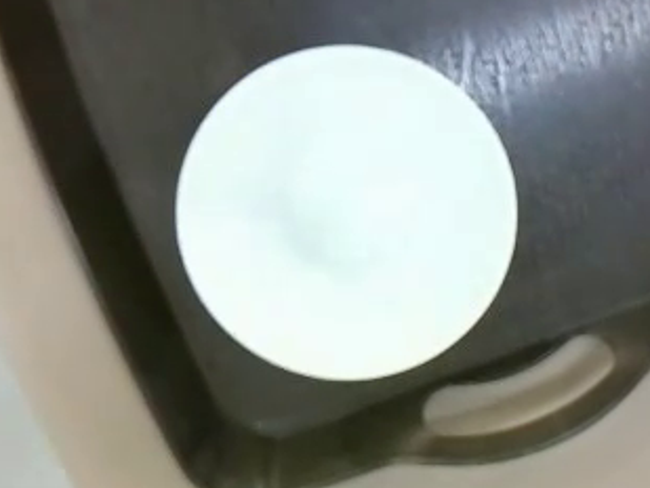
> If I drew a straight line from the surface at (236, 390) to the surface at (377, 449), how long would it be in centimeters? No need to be exact.
7
> Depth to the surface at (236, 390), please. [centimeters] No need to be exact.
32
> From where this photo was taken, how far away is the surface at (261, 215) in centimeters? No need to be exact.
25
> How far is the surface at (110, 440) from me, looking through this camera in centimeters? No need to be exact.
33
> Find the distance between the surface at (80, 291) and the camera. [centimeters] No need to be exact.
32
> Camera-to-surface at (154, 1) range in centimeters? No need to be exact.
29
> Say the depth of the surface at (36, 400). [centimeters] No need to be exact.
33
